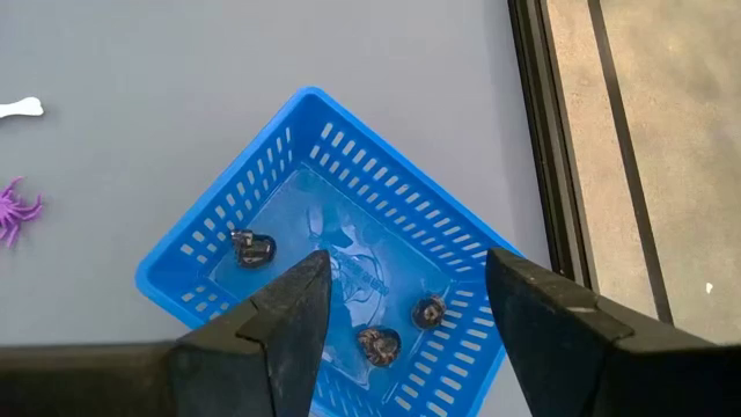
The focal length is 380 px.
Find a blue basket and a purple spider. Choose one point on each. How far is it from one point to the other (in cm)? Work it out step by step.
Blue basket: at (320, 187), depth ≈ 22.4 cm
Purple spider: at (24, 213), depth ≈ 17.7 cm
Difference in the image plane ≈ 13.6 cm
Depth difference = 22.4 - 17.7 = 4.7 cm
Total distance = sqrt(difference in the image plane^2 + depth difference^2) = sqrt(13.6^2 + 4.7^2) = 14.4 cm
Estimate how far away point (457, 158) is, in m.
0.26
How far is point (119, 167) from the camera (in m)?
0.19
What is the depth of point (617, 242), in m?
1.32
